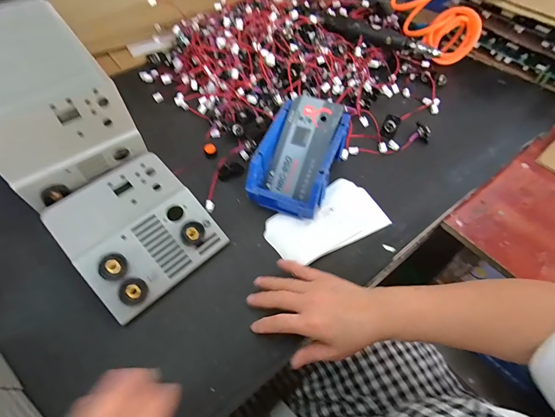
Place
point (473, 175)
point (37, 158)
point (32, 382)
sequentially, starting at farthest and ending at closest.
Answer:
point (473, 175), point (37, 158), point (32, 382)

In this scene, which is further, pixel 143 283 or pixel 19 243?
pixel 19 243

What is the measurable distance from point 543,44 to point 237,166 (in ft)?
2.008

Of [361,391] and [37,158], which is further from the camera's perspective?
[361,391]

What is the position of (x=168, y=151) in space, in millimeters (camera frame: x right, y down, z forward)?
(-209, -109, 617)

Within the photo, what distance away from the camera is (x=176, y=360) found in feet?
1.151

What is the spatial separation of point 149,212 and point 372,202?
1.002 feet

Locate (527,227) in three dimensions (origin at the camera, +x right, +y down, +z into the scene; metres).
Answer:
(0.380, 0.028, 0.487)

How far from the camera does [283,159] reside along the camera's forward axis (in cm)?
46.7

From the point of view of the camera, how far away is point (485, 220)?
0.488 meters

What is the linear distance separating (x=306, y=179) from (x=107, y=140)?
0.874 feet

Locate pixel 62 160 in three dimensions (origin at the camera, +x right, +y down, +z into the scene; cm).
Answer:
(-26.0, -5.8, 38.9)

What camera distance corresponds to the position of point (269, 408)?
0.486 meters

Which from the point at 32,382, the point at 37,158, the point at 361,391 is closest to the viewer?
the point at 32,382

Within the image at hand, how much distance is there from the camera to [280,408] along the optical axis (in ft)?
1.466

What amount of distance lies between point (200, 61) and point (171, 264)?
399mm

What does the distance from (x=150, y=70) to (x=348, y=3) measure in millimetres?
457

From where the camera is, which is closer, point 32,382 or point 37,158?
point 32,382

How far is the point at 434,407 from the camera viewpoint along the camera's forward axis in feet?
0.852

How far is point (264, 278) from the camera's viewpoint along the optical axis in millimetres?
388

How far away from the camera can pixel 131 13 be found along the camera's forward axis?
75.3 centimetres

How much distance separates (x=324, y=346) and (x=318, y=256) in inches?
4.50

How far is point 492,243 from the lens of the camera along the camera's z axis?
1.525 feet
